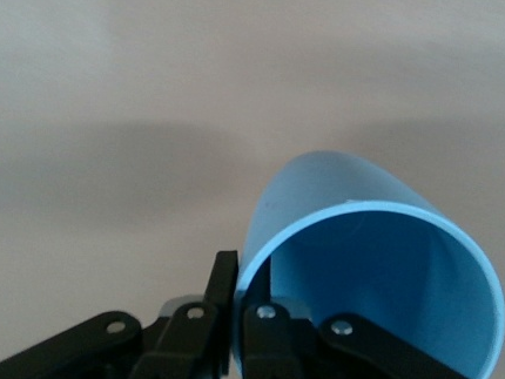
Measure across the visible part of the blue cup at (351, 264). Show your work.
Real span ≈ 7.4 cm
Edges: (242, 258), (496, 274)
Span in the image = √((496 - 242)² + (274 - 258)²) = 255 px
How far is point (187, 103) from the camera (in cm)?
31.1
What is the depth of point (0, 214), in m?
0.310
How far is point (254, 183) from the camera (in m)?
0.325
